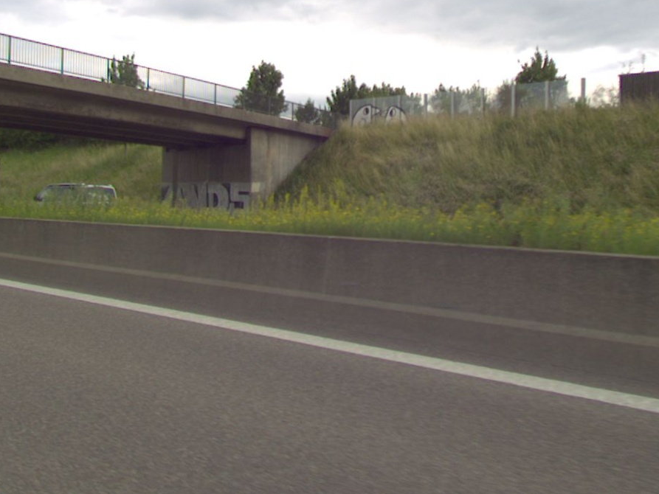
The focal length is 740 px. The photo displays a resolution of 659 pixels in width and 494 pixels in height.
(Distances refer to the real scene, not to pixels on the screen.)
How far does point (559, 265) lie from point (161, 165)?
5502 centimetres

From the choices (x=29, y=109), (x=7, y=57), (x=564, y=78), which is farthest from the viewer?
(x=564, y=78)

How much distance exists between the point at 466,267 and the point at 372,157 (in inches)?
1395

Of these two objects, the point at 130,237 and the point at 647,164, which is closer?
the point at 130,237

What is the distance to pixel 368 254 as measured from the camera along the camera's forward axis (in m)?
7.60

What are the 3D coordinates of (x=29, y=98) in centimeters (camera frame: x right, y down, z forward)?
(-1250, -602, 3015)

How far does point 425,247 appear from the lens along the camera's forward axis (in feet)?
23.3

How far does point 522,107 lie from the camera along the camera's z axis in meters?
40.8

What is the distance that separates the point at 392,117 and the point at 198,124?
12591mm

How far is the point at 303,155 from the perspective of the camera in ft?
156

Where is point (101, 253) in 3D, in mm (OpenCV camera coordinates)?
(-3315, 81, 10766)

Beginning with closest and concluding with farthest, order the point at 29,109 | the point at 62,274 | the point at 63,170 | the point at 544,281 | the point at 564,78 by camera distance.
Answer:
the point at 544,281 → the point at 62,274 → the point at 29,109 → the point at 63,170 → the point at 564,78

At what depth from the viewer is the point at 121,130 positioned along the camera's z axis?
134ft

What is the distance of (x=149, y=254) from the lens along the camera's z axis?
995 cm

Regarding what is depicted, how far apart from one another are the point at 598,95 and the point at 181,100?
2152 centimetres

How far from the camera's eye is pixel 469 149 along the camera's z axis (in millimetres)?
38206

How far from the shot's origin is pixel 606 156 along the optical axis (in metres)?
32.7

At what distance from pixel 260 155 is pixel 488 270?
37.6 m

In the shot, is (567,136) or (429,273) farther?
(567,136)

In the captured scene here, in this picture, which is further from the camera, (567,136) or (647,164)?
(567,136)

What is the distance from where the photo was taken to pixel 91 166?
221 feet

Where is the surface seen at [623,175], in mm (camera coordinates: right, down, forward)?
(12589, -2965, 31311)

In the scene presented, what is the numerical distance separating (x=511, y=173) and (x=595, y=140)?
4.09 metres
